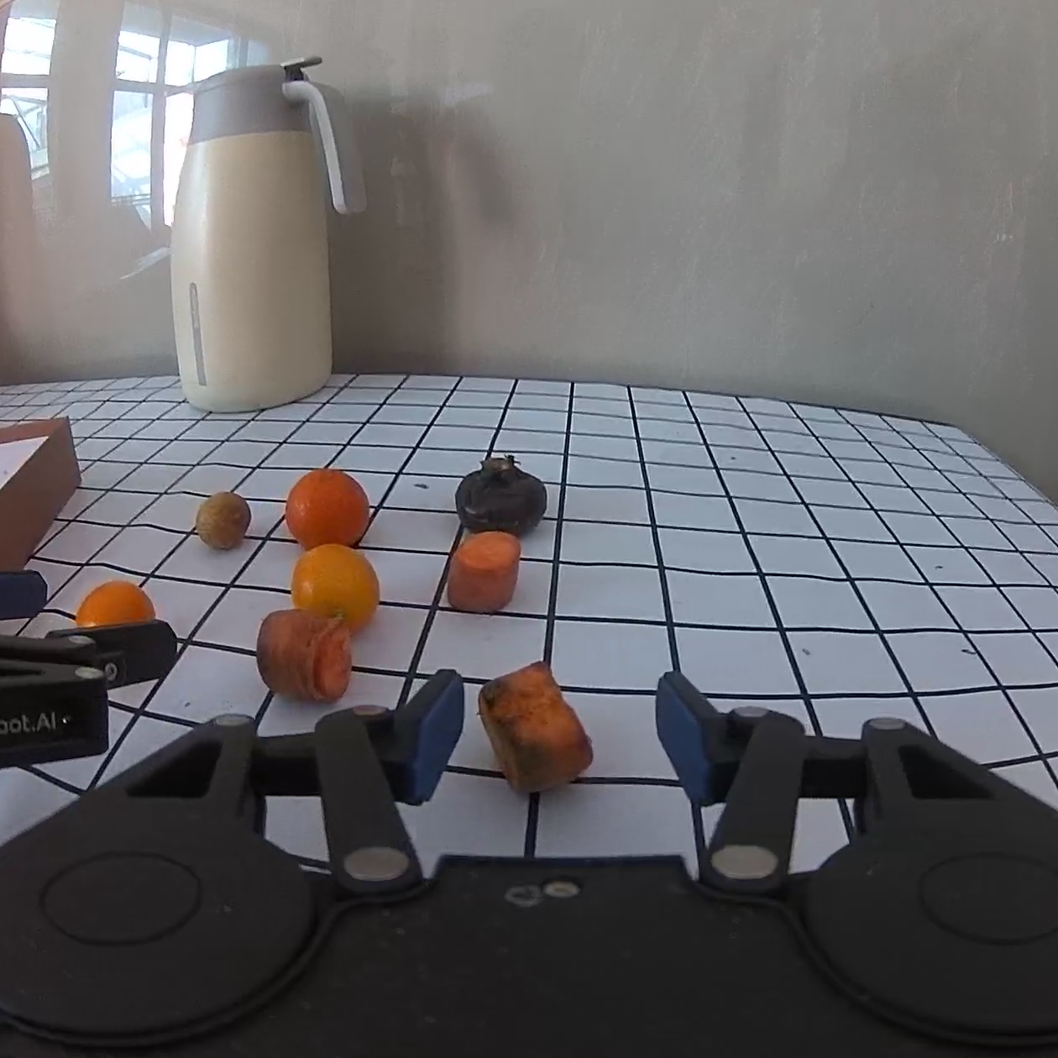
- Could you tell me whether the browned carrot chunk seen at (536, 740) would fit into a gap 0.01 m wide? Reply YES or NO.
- NO
